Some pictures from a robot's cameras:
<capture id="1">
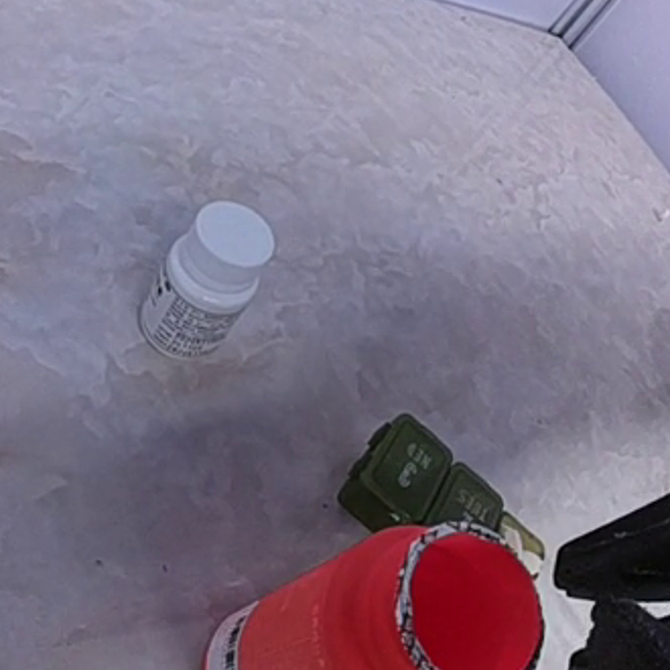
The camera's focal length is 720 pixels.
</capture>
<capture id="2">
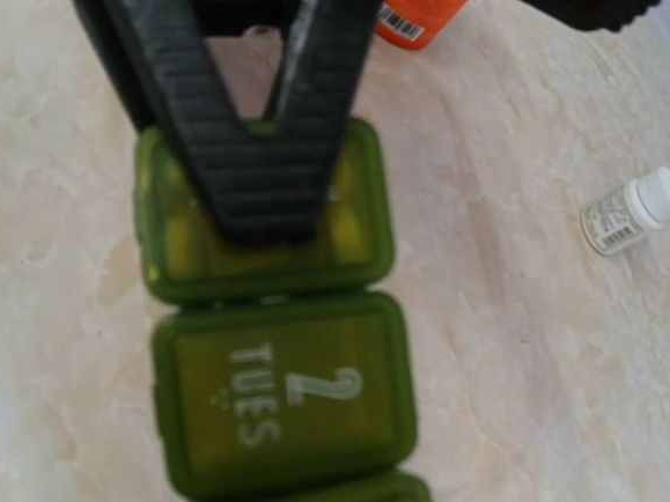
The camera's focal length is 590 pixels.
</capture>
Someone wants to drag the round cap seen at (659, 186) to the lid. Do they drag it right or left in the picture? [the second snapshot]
left
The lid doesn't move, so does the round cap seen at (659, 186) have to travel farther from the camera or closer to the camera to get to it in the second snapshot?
closer
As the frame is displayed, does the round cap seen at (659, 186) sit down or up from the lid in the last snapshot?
up
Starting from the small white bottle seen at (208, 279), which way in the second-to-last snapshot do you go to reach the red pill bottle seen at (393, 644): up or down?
down
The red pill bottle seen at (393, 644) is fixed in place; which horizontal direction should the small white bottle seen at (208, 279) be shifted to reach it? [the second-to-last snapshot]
right
